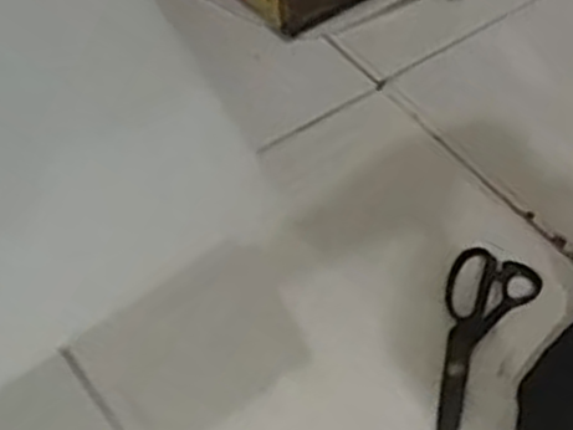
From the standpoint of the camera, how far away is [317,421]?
0.80 metres

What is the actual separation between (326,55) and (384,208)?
0.24 meters

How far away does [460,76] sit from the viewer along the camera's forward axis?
1.03m

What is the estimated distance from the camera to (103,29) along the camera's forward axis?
1.783 ft

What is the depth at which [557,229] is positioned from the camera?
35.25 inches

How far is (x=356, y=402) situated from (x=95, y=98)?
14.26 inches

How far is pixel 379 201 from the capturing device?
3.142 feet

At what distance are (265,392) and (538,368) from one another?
22.7 cm

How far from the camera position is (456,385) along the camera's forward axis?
790 mm

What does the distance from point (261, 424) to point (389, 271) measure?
187 mm

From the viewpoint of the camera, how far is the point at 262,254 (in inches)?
36.63

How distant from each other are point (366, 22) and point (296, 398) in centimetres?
48.8

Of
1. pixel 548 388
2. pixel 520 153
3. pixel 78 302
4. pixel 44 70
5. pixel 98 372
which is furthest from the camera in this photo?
pixel 520 153

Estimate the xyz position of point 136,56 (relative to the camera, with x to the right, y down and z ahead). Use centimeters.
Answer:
(-7.8, -8.4, 55.8)

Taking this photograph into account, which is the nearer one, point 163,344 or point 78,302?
point 78,302

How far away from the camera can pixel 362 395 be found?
804 millimetres

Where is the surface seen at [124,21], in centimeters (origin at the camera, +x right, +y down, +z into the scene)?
(-8.2, -10.1, 54.9)

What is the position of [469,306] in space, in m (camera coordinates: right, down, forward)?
(0.157, 0.079, 0.842)

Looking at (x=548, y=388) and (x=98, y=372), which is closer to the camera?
(x=548, y=388)

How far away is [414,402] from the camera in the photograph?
787 millimetres

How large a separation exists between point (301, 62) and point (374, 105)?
114mm

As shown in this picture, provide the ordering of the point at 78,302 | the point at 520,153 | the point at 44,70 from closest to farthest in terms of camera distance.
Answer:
the point at 44,70 < the point at 78,302 < the point at 520,153
